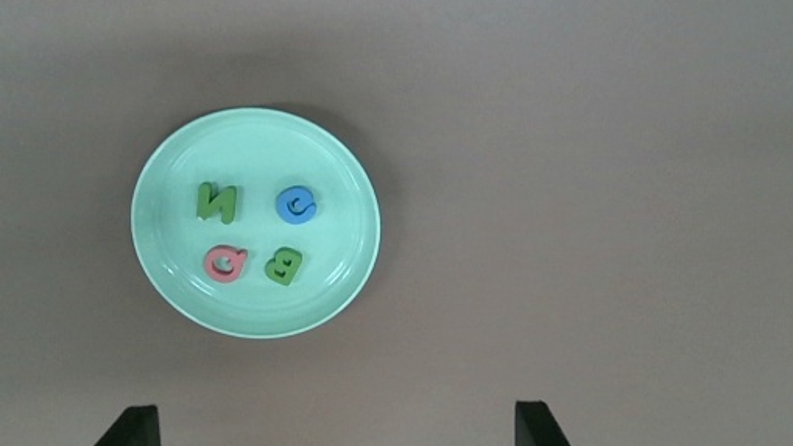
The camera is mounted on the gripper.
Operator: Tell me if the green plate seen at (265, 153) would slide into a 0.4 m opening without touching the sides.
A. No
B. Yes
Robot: B
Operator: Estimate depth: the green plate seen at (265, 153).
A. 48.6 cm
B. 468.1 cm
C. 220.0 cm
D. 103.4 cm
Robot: A
